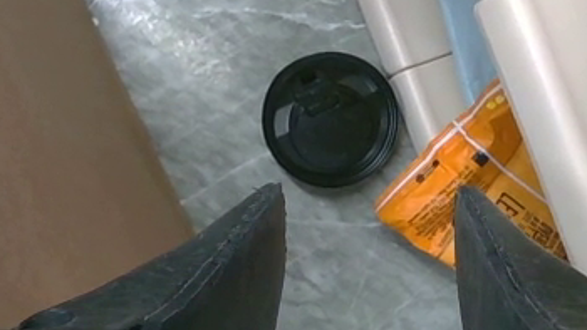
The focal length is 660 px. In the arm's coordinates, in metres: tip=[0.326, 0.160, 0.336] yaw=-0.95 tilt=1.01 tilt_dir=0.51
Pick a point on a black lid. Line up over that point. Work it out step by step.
Black lid: at (329, 103)
Spot straight below the gripper: (308, 198)
Gap right in the image ≈ 0.012 m
Gap up in the image ≈ 0.065 m
Image right, in the arm's axes = (cos(yaw), sin(yaw)) = (cos(-0.95), sin(-0.95)) = (0.582, -0.813)
Image up, in the arm's axes = (-sin(yaw), cos(yaw)) = (0.813, 0.582)
Move = gap right × image right + gap up × image up = 0.012 × (0.582, -0.813) + 0.065 × (0.813, 0.582) = (0.060, 0.028) m
Goal = tip + move = (0.326, 0.160) + (0.060, 0.028) = (0.386, 0.188) m
Distance to move = √(0.060² + 0.028²) = 0.066 m
Lined up before moving (within 0.02 m)? 0.066 ≥ 0.02, so no
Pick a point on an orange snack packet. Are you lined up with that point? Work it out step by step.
Orange snack packet: at (482, 151)
Spot straight below the gripper: (308, 198)
Gap right in the image ≈ 0.106 m
Gap up in the image ≈ 0.030 m
Image right, in the arm's axes = (cos(yaw), sin(yaw)) = (cos(-0.95), sin(-0.95)) = (0.582, -0.813)
Image up, in the arm's axes = (-sin(yaw), cos(yaw)) = (0.813, 0.582)
Move = gap right × image right + gap up × image up = 0.106 × (0.582, -0.813) + 0.030 × (0.813, 0.582) = (0.086, -0.069) m
Goal = tip + move = (0.326, 0.160) + (0.086, -0.069) = (0.412, 0.091) m
Distance to move = √(0.086² + (-0.069)²) = 0.110 m
Lined up (within 0.02 m)? 0.110 ≥ 0.02, so no
